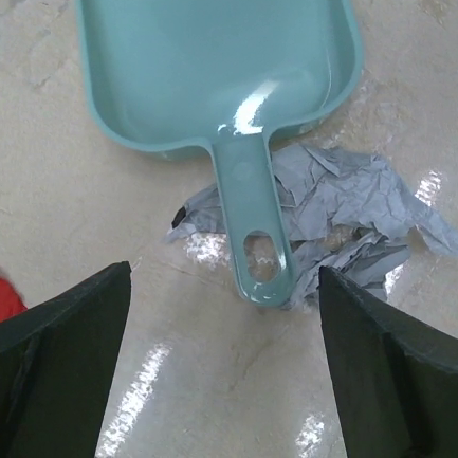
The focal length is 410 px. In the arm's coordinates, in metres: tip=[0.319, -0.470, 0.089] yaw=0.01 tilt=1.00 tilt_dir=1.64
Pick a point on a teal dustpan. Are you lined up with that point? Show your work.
Teal dustpan: at (216, 51)
Where the gripper would land if lowered vertically: (232, 274)
Gap right in the picture ≈ -0.014 m
Gap up in the picture ≈ 0.122 m
Picture right, in the arm's axes = (cos(yaw), sin(yaw)) = (cos(0.01), sin(0.01)) = (1.000, 0.010)
Picture up, in the arm's axes = (-sin(yaw), cos(yaw)) = (-0.010, 1.000)
Move = gap right * picture right + gap up * picture up = -0.014 * (1.000, 0.010) + 0.122 * (-0.010, 1.000) = (-0.015, 0.122) m
Target = tip + move = (0.319, -0.470) + (-0.015, 0.122) = (0.304, -0.348) m
Length of the move = sqrt((-0.015)^2 + 0.122^2) = 0.123 m
Lined up (within 0.02 m)? 0.123 >= 0.02, so no
